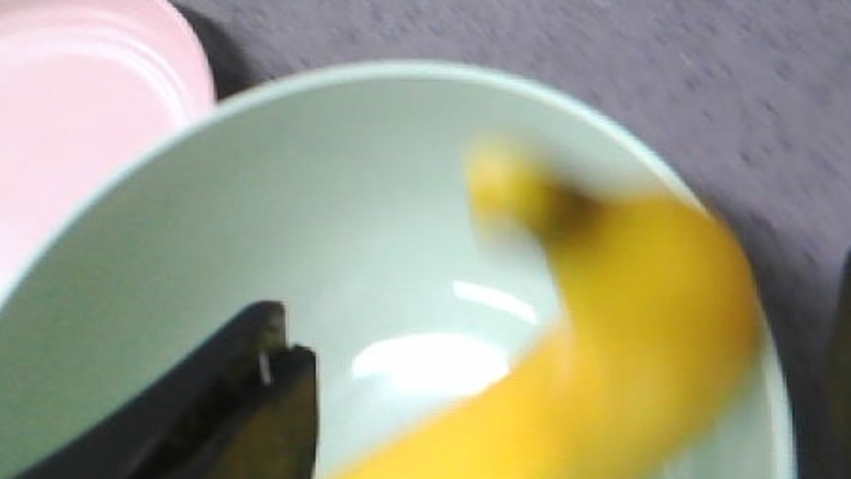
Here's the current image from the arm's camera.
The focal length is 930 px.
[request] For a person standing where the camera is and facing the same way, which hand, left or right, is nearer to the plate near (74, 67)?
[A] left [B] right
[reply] A
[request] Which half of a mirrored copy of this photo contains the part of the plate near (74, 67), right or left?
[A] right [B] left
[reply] A
